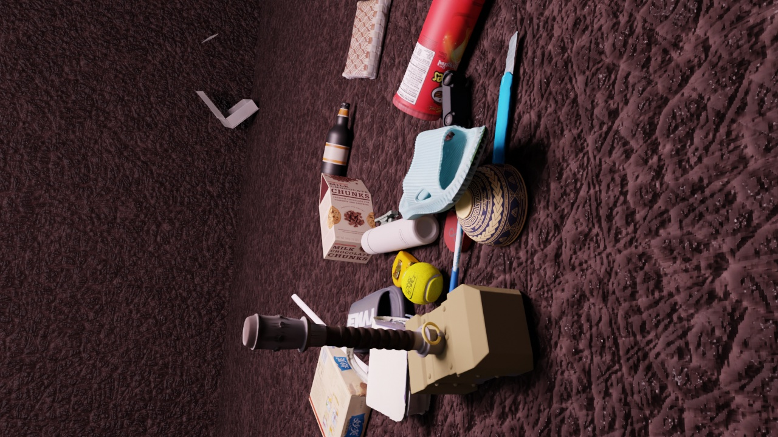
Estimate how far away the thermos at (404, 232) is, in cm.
100.1
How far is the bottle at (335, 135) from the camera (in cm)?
137.2
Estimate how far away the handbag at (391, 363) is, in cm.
91.6
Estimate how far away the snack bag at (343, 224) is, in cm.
119.8
